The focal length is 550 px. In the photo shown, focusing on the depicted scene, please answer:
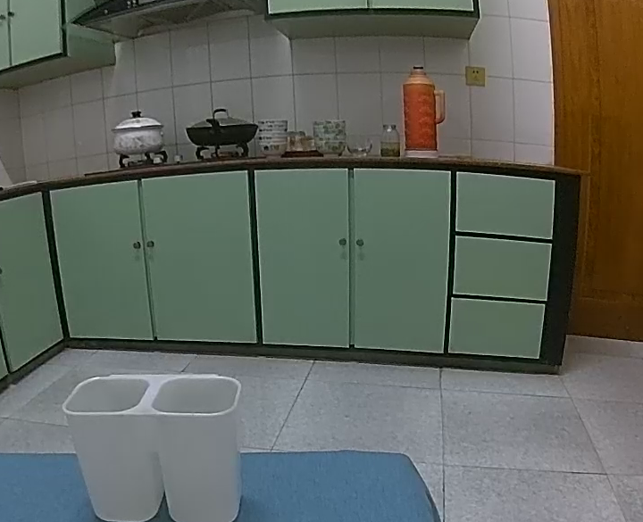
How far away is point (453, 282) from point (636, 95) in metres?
1.360

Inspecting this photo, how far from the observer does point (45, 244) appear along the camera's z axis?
2183mm

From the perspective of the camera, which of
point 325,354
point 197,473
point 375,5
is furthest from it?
point 325,354

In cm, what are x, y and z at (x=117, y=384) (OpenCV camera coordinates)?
(-18.6, 10.8, 46.5)

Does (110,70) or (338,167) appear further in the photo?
(110,70)

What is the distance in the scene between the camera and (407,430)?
1590 millimetres

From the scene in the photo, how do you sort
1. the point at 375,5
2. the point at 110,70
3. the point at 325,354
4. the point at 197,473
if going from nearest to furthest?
1. the point at 197,473
2. the point at 375,5
3. the point at 325,354
4. the point at 110,70

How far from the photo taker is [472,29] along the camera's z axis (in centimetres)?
207.0

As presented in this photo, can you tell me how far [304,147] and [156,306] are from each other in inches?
35.09

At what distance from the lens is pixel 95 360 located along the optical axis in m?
2.171

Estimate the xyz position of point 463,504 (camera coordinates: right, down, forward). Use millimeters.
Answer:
(362, 579, 1219)

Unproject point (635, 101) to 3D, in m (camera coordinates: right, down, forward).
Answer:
(1.461, -0.826, 2.197)

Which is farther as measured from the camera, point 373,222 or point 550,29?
point 550,29

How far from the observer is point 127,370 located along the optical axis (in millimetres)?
2048

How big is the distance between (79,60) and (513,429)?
2.373 meters

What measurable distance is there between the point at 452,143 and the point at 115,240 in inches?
59.74

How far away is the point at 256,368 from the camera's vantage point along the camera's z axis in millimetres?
2062

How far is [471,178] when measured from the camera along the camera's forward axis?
1.898 metres

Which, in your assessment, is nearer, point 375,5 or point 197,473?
point 197,473

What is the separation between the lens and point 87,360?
217.2 cm

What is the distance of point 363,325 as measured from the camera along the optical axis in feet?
6.840

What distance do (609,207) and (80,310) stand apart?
2.465m

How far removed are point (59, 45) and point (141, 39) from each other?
0.489m
